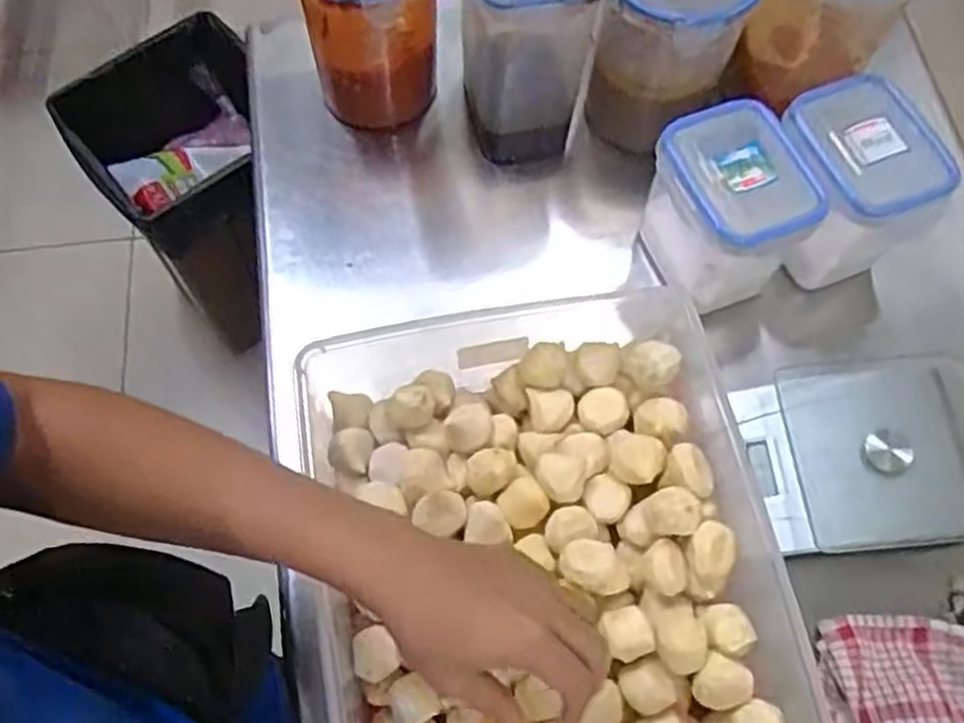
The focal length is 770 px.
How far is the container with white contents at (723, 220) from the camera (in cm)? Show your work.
Edge pixels: (669, 124), (770, 278)
True span ≈ 15.3 cm
Span in pixels = √((770 - 669)² + (278 - 124)²) = 184 px
Distance from the camera = focal length · true span / span in pixels = 770 · 15.3 / 184 = 64.0 cm
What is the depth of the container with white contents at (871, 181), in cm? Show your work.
Edge pixels: (863, 72), (863, 272)
True span ≈ 16.6 cm
Span in pixels = 272 - 72 = 200 px
Distance from the camera = focal length · true span / span in pixels = 770 · 16.6 / 200 = 63.9 cm
